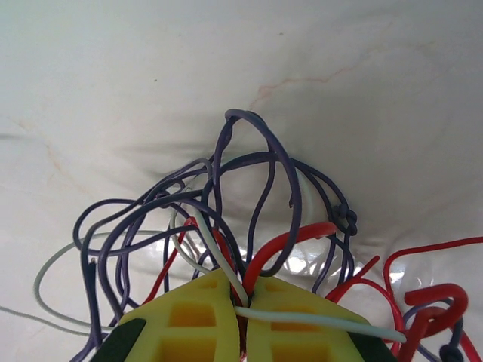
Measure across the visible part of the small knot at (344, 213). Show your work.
Actual size ≈ 1.1 cm
Endpoints: (343, 203), (348, 232)
Apparent size = √((348 − 343)² + (232 − 203)²) = 29 px
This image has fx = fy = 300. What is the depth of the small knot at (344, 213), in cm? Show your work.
Distance = focal length × actual size / apparent size = 300 × 1.1 / 29 = 11.4 cm
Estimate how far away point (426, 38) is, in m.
0.088
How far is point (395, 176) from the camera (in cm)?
10.1
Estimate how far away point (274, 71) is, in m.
0.103
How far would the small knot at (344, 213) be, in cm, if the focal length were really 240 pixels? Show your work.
Distance = focal length × actual size / apparent size = 240 × 1.1 / 29 = 9.1 cm
